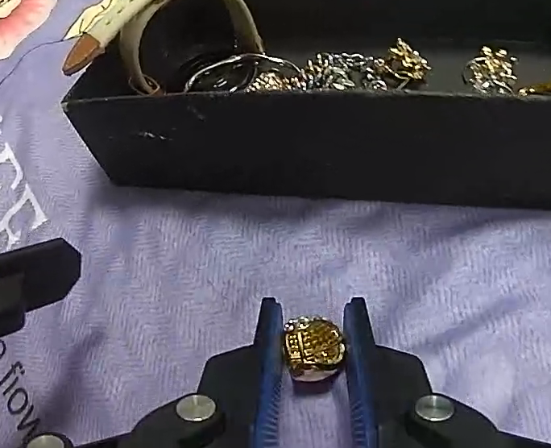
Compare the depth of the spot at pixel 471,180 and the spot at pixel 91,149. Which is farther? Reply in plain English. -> That would be the spot at pixel 91,149.
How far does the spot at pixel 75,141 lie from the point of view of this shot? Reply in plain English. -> The depth is 0.203 metres.
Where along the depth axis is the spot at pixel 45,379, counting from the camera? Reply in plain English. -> I'd estimate 0.144 metres.
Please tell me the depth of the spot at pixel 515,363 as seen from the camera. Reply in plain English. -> It's roughly 0.109 metres from the lens.
